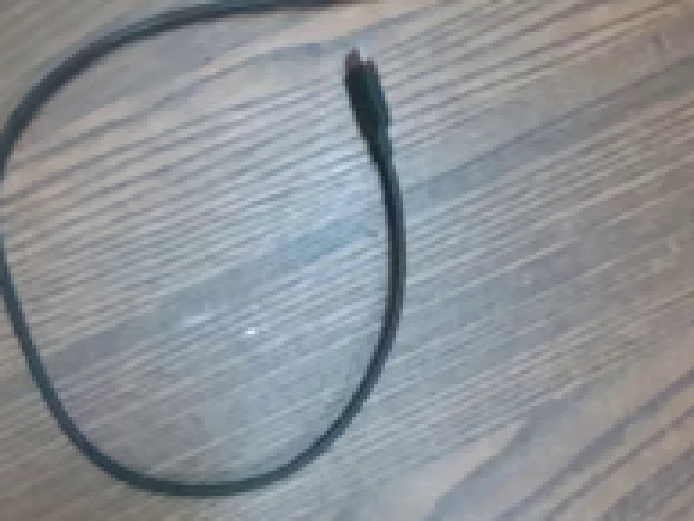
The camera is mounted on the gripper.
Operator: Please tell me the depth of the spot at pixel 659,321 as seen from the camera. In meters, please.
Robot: Approx. 0.431 m.
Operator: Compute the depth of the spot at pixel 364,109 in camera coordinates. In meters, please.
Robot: Approx. 0.429 m.
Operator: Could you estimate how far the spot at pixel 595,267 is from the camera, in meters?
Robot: Approx. 0.431 m.
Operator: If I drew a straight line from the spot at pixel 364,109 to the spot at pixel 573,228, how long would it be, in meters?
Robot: Approx. 0.086 m.
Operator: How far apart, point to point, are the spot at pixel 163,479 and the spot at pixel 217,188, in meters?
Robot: Approx. 0.105 m.
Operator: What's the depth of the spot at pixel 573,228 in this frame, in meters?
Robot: Approx. 0.432 m.
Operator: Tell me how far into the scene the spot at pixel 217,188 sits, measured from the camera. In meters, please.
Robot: Approx. 0.418 m.
